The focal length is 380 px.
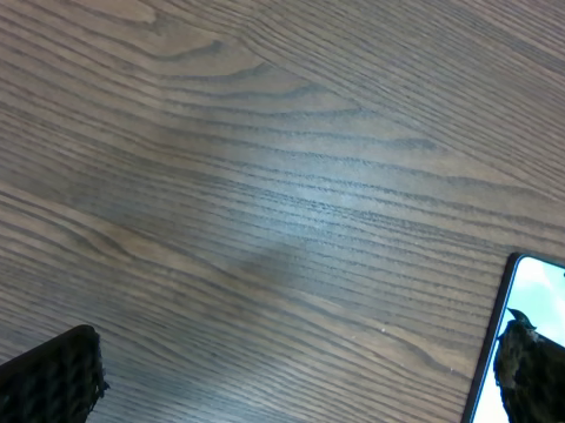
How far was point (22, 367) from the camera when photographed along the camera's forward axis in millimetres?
69

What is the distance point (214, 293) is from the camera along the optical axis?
0.224 m

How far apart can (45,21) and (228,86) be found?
0.106m

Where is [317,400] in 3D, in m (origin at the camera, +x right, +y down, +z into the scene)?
(0.021, 0.115, 0.232)

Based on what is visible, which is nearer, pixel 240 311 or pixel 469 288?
pixel 240 311

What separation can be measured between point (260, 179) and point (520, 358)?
0.552ft

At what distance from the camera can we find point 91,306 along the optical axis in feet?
0.700

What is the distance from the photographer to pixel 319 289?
233 mm

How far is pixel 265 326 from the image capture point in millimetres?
228

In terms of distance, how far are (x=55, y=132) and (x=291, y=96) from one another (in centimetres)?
13.5

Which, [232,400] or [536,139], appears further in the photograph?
[536,139]

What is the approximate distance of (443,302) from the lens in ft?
0.804

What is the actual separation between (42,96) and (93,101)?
0.026 metres

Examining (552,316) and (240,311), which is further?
(552,316)

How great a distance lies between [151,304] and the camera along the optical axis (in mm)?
218

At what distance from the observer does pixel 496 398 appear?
243 millimetres

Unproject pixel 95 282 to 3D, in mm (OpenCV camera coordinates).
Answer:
(-104, 40, 214)
